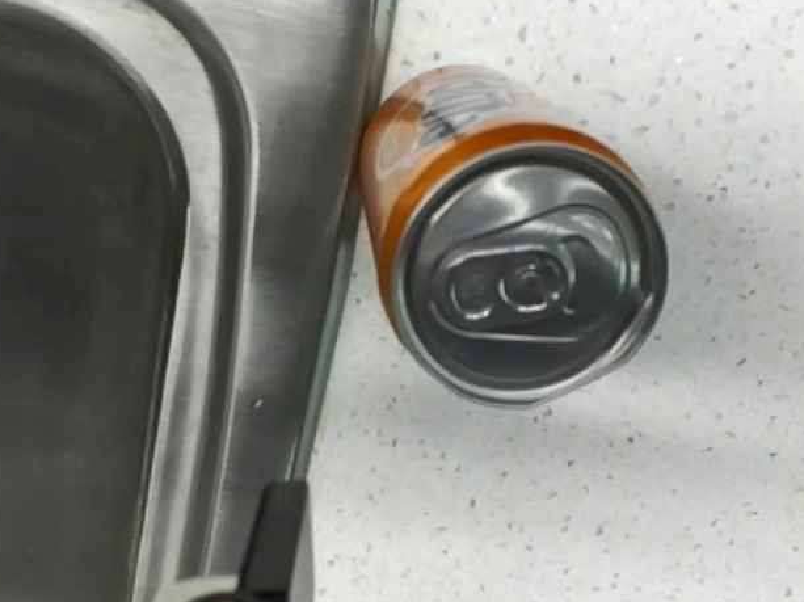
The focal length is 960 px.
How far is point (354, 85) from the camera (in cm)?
26.5
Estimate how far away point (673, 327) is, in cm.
30.7
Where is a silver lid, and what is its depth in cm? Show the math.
Location: (527, 282)
Edge pixels: (404, 336), (652, 212)
Size in the image = √((652 − 404)² + (336 − 212)²) = 277 px
Physical size ≈ 5.2 cm
Depth = focal length × physical size / size in the image = 960 × 5.2 / 277 = 18.0 cm
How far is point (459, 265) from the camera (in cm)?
18.4
